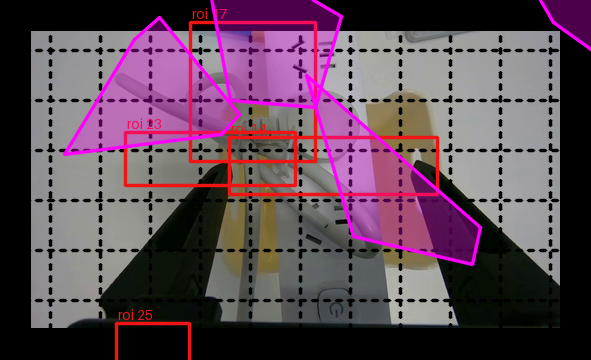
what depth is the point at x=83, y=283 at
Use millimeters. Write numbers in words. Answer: Two hundred sixty-three millimetres
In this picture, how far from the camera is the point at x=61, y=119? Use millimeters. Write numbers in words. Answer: Two hundred eighty-eight millimetres
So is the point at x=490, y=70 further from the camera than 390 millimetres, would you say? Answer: No
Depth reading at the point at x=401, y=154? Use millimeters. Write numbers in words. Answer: Two hundred seventy-six millimetres
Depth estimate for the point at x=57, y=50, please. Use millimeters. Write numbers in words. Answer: Two hundred ninety-nine millimetres
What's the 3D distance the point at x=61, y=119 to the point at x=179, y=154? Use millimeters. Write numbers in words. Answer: One hundred thirty-nine millimetres
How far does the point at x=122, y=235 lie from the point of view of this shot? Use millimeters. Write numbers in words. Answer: Two hundred sixty-nine millimetres
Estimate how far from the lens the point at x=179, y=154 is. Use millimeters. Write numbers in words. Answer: Two hundred seventy-nine millimetres
